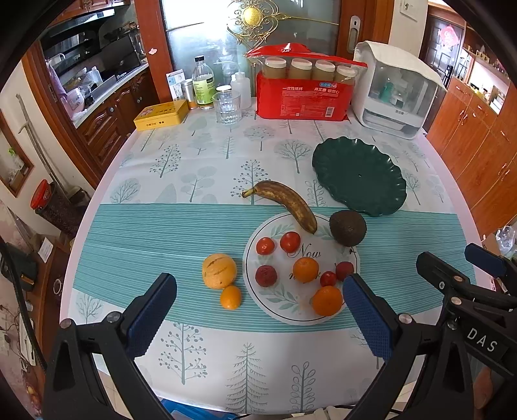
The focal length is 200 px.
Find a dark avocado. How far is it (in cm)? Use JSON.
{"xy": [347, 223], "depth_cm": 30.1}
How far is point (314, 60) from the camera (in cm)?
39.1
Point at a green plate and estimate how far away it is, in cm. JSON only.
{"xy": [359, 177], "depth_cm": 41.2}
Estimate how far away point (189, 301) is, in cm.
29.1
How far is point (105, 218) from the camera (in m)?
0.380
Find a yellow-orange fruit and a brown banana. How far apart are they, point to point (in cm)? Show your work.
Yellow-orange fruit: pixel (219, 268), depth ≈ 26.9 cm
Brown banana: pixel (271, 190), depth ≈ 36.7 cm
Gap across the image ≈ 14.7 cm
Depth gap = 36.7 - 26.9 = 9.8 cm
Straight-line distance = sqrt(gap across the image^2 + depth gap^2) = sqrt(14.7^2 + 9.8^2) = 17.7 cm
